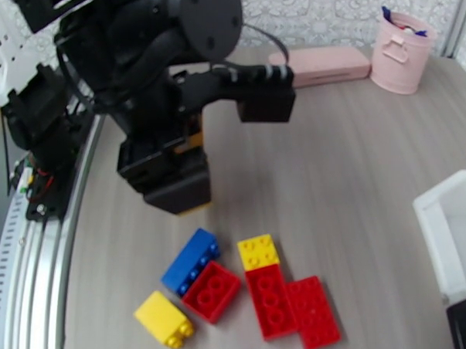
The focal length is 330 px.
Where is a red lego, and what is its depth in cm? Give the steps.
Position in the image: (212, 292)
Edge pixels: (196, 313), (228, 270)
Apparent size = √((228 - 196)² + (313 - 270)²) = 54 px
Real size ≈ 4.9 cm
Depth = focal length × real size / apparent size = 330 × 4.9 / 54 = 29.9 cm
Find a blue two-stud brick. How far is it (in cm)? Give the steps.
Position in the image: (201, 250)
Edge pixels: (179, 253), (201, 270)
Apparent size = √((201 - 179)² + (270 - 253)²) = 28 px
Real size ≈ 2.5 cm
Depth = focal length × real size / apparent size = 330 × 2.5 / 28 = 29.5 cm
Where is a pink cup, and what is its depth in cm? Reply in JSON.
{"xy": [400, 54], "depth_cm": 40.7}
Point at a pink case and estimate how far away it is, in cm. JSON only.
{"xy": [317, 66], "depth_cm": 44.7}
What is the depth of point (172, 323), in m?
0.253
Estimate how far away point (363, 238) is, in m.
0.335
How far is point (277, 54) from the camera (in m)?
0.463
